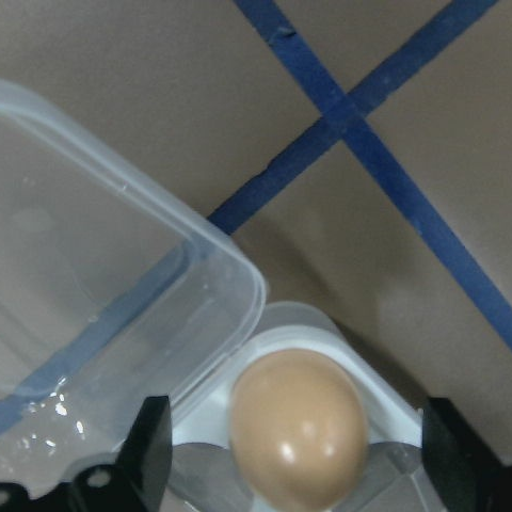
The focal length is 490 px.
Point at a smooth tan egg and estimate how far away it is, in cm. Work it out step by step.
Pixel: (297, 413)
Edges: (230, 430), (366, 430)
Size in the image = 366 - 230 = 136 px
True size ≈ 3.8 cm
Distance from the camera = focal length * true size / size in the image = 490 * 3.8 / 136 = 13.7 cm
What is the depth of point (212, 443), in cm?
15.6
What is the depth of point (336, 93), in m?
0.17
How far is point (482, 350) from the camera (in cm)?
18.7
